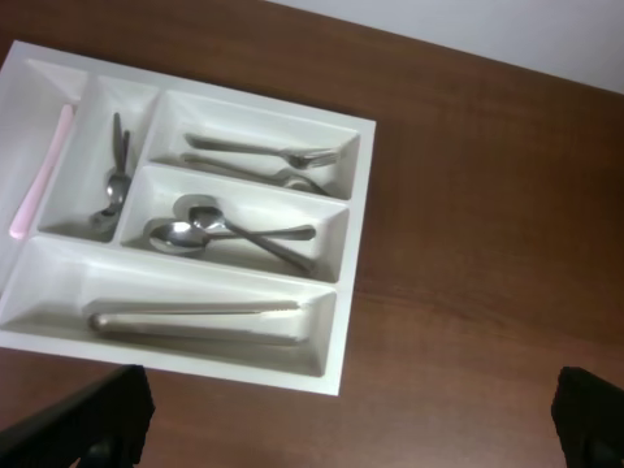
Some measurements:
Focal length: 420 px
Operator: How far away from the viewer does pixel column 429, row 410 sit?
[a] 264 mm
[b] 486 mm
Robot: [b] 486 mm
Operator: Can you tell how far pixel column 614, row 369 is from the camera?
[a] 250 mm
[b] 522 mm
[c] 1089 mm
Robot: [b] 522 mm
Operator: what depth is pixel column 98, row 128 at
[a] 317 mm
[b] 541 mm
Robot: [b] 541 mm
Operator: Could you estimate how far pixel column 519, row 402 is from the camera?
[a] 498 mm
[b] 791 mm
Robot: [a] 498 mm
Operator: Pixel column 299, row 280 or pixel column 386, row 59: which one is nearer the camera?
[a] pixel column 386, row 59
[b] pixel column 299, row 280
Robot: [b] pixel column 299, row 280
